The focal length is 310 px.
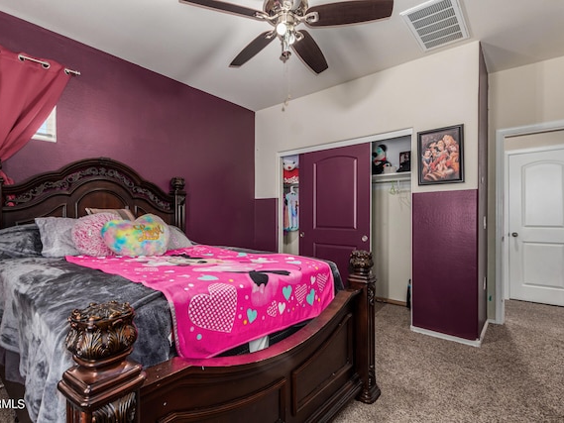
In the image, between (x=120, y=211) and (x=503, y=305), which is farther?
(x=503, y=305)

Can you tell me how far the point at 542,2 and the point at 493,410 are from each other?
2718 mm

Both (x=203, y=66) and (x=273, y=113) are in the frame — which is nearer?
(x=203, y=66)

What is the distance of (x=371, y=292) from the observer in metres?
1.80

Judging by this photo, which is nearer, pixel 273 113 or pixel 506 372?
pixel 506 372

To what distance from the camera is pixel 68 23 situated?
93.3 inches

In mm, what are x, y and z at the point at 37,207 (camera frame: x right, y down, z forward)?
(-1894, -32, 2307)

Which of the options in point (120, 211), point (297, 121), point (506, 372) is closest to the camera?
point (506, 372)

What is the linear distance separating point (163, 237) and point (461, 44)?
2994 millimetres

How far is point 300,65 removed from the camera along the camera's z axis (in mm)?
3083

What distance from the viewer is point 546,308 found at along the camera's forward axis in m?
3.74

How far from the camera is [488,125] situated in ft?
10.6

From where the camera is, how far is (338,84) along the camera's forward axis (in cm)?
356

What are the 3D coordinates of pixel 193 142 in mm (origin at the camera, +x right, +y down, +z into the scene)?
(-1042, -819, 3572)

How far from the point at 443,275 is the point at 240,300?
2.34m

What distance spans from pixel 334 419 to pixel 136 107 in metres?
3.10

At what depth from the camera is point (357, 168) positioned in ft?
11.3

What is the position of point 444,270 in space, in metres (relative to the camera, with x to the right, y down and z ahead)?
(1.48, 0.54, 2.84)

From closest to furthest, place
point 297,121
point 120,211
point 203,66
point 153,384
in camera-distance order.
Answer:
point 153,384 < point 120,211 < point 203,66 < point 297,121

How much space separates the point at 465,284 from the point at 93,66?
384cm

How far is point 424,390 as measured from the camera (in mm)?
1947

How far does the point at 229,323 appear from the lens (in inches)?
45.2

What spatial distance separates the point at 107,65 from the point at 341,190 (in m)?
2.70
